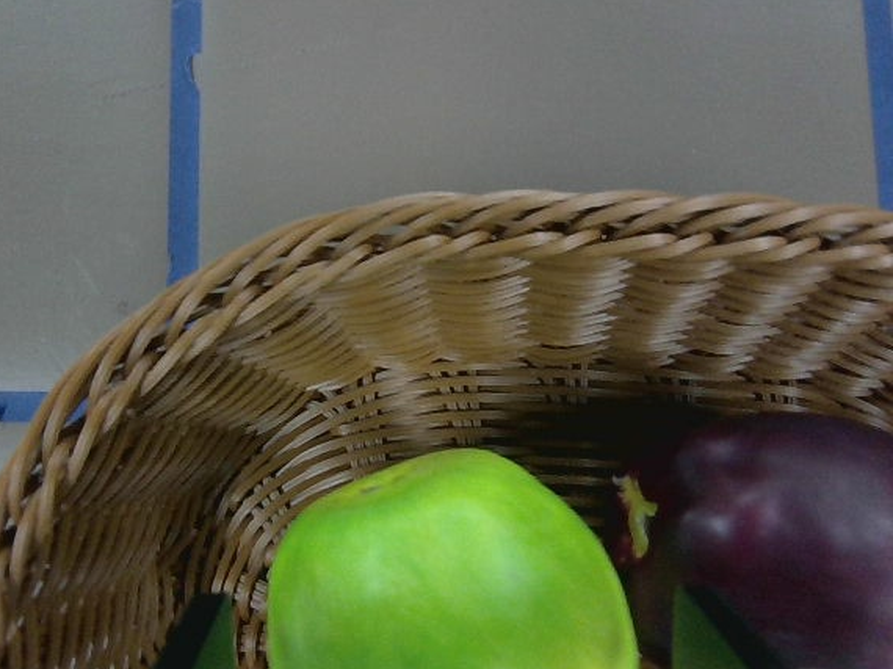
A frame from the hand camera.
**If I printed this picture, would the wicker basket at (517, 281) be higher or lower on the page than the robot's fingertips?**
higher

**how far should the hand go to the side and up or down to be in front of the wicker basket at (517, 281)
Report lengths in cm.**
right 1.8 and up 7.2

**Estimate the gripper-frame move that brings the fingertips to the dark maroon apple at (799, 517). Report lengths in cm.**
right 7.5, up 2.1 and back 0.1

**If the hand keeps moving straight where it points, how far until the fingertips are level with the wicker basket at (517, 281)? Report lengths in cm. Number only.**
2.6

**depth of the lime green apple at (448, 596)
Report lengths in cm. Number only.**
14.6

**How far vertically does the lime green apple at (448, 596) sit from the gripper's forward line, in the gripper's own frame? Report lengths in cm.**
up 0.9

